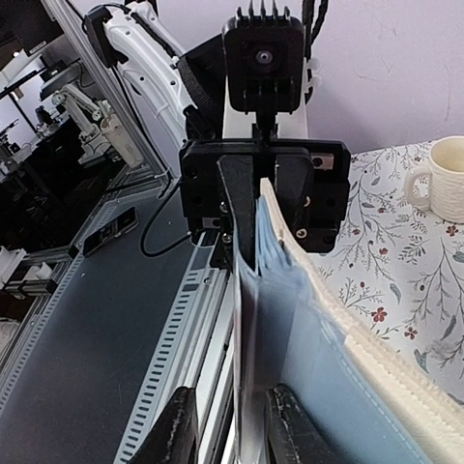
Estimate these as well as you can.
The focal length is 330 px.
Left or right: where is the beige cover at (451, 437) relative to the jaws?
Right.
